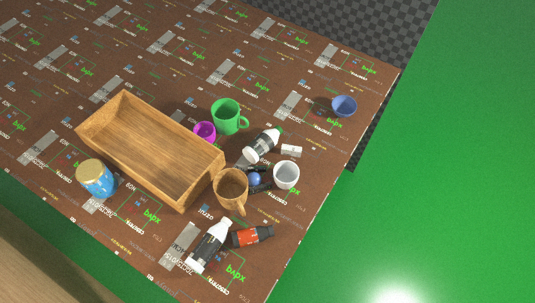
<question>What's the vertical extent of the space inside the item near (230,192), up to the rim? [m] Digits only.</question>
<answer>0.082</answer>
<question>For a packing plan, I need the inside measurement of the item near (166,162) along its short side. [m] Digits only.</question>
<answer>0.183</answer>
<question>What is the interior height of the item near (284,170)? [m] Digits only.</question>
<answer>0.054</answer>
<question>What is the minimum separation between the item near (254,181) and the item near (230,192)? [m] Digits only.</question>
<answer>0.011</answer>
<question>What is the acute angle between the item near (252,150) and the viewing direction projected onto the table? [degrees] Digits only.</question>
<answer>41</answer>
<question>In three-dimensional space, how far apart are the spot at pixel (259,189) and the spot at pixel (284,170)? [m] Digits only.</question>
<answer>0.100</answer>
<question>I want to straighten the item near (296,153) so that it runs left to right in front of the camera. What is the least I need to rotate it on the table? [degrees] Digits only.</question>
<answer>11</answer>
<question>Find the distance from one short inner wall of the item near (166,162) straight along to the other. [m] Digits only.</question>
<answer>0.391</answer>
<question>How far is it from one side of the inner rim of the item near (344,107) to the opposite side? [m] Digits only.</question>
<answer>0.078</answer>
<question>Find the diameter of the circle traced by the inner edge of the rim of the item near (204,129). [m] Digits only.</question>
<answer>0.057</answer>
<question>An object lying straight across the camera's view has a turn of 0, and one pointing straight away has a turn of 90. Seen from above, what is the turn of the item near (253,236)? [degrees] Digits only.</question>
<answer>15</answer>
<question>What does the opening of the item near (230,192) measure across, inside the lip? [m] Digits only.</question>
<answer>0.088</answer>
